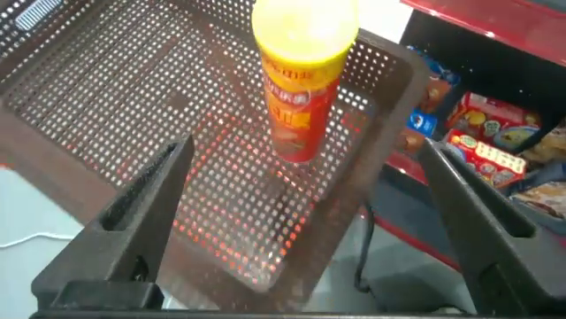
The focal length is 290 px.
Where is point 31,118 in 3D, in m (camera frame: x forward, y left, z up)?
(0.415, 0.365, 0.066)

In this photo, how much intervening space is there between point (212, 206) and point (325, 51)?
249 mm

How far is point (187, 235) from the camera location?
0.350 metres

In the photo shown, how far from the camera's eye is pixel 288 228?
35.0cm

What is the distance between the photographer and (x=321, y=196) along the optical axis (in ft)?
1.195

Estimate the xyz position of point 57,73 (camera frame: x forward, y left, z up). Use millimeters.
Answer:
(438, 346, 139)

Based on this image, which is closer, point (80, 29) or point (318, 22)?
point (318, 22)

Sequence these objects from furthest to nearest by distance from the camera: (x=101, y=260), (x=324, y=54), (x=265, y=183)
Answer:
(x=265, y=183)
(x=324, y=54)
(x=101, y=260)

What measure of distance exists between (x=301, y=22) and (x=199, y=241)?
0.270 m

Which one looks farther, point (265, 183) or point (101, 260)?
point (265, 183)

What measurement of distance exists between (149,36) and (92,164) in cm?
21.5

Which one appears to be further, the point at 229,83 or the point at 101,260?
the point at 229,83

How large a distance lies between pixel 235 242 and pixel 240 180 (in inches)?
3.05

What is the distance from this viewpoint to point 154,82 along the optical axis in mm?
428

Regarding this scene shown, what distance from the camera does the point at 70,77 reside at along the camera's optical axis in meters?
0.436

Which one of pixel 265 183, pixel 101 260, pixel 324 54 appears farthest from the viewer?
pixel 265 183

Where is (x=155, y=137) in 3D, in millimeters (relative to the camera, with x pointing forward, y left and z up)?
(400, 177, 36)

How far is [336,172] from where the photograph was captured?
14.77 inches

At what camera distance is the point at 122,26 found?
45.9cm

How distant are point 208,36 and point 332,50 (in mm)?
333

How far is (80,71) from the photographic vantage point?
1.440ft

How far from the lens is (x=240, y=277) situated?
329 millimetres

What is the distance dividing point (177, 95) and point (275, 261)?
0.271m
